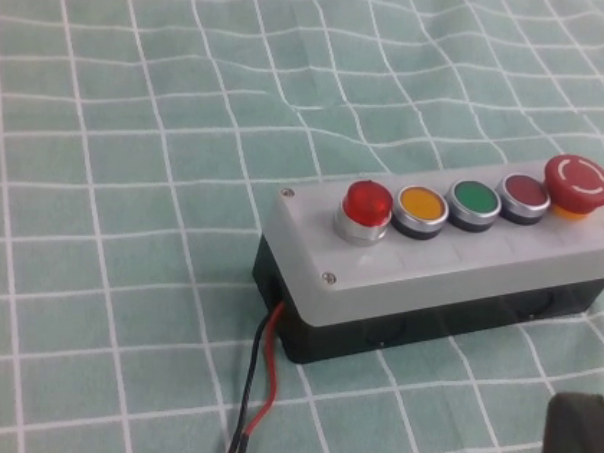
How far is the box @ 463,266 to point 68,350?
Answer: I get 20.5 centimeters.
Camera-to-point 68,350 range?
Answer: That's 43.4 centimeters.
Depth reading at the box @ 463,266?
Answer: It's 44.7 centimeters away.
